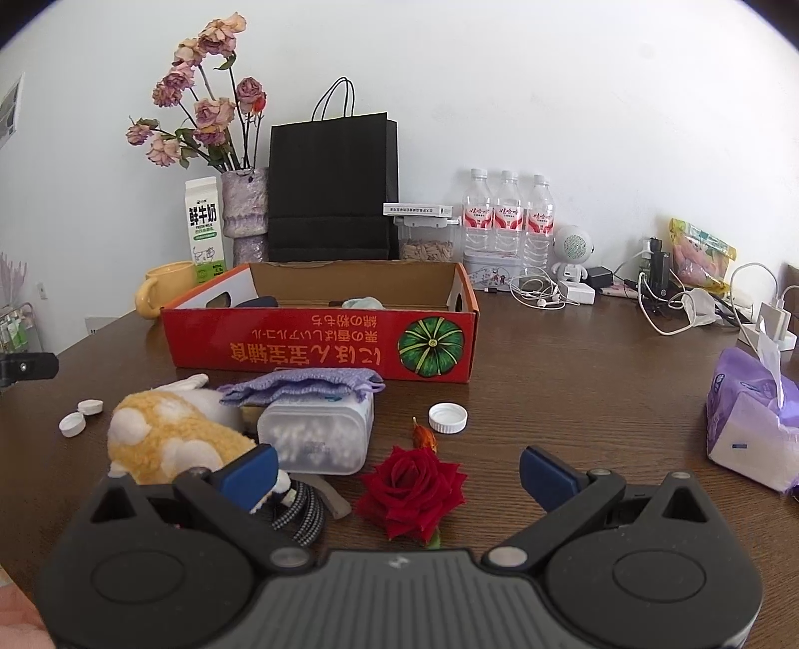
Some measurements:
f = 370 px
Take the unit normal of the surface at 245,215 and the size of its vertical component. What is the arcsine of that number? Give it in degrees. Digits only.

1

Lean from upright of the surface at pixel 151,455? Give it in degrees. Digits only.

32

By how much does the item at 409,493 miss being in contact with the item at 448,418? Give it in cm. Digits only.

6.7

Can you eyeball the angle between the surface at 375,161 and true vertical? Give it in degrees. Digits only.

1

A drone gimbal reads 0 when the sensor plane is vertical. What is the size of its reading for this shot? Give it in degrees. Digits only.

21

